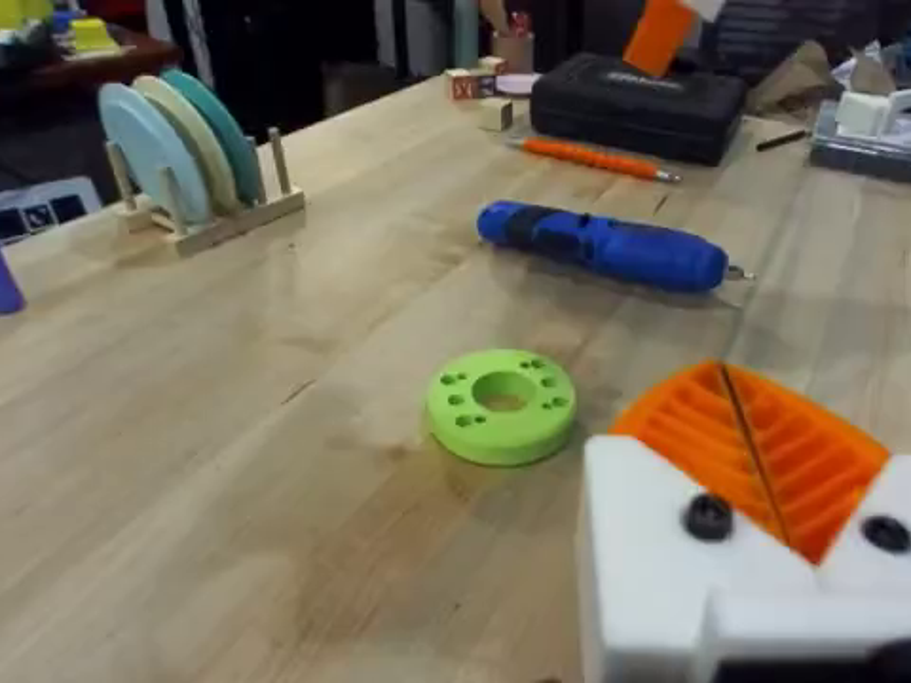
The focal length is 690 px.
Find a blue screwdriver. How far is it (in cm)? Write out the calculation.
Position in the image: (648, 255)
Endpoints: (479, 222), (753, 276)
Span in the image = √((753 − 479)² + (276 − 222)²) = 279 px
Actual span ≈ 23.3 cm
Depth = focal length × actual span / span in the image = 690 × 23.3 / 279 = 57.6 cm
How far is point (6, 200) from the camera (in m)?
1.324
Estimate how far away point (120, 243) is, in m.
0.561
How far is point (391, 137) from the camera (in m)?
0.792
